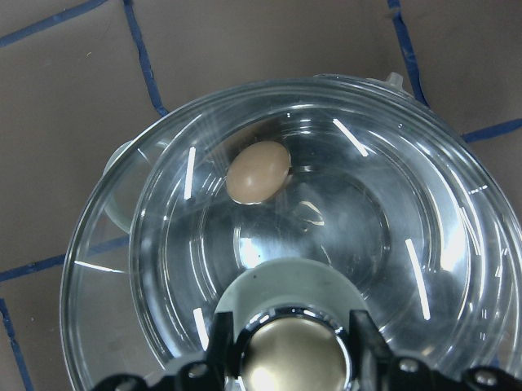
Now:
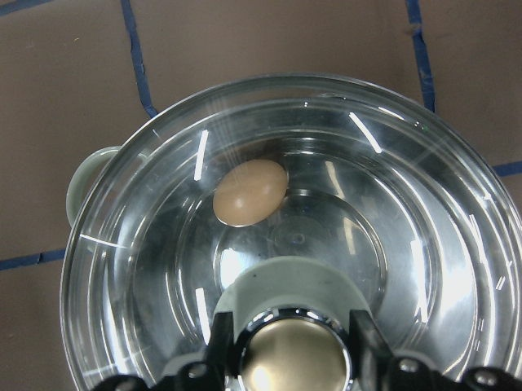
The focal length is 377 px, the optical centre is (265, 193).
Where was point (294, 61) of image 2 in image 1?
[287, 53]
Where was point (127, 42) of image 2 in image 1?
[135, 52]
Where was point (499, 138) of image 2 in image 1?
[482, 104]
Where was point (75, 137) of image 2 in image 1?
[95, 142]
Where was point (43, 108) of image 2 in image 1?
[64, 119]
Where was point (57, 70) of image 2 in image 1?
[74, 83]
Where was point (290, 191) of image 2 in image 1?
[294, 169]
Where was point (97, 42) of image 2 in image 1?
[108, 54]
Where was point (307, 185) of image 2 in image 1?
[309, 161]
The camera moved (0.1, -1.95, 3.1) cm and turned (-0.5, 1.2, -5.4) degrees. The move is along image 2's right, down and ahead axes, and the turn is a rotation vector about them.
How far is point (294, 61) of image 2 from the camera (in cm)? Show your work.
Match in image 1: (287, 53)
Lens distortion: small
Without the rotation = (287, 53) rotated by (0.5, -1.2, 5.4) degrees = (292, 52)
Shift in y = 52 - 61 = -9 px, too small to triangulate
Depth by eye ≈ 32.4 cm
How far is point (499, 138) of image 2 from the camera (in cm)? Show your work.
Match in image 1: (482, 104)
Lens distortion: small
Without the rotation = (482, 104) rotated by (0.5, -1.2, 5.4) degrees = (479, 122)
Shift in x = 479 - 499 = -20 px
Pixels from centre = 479 - 265 = 214 px
Depth = (focal length · move right - pixels from centre · move ahead) / shift = (377 · 0.1 - 214 · 3.1) / (-20) = (37.7 - 663.4) / (-20) = -625.7 / (-20) = 31.3 cm
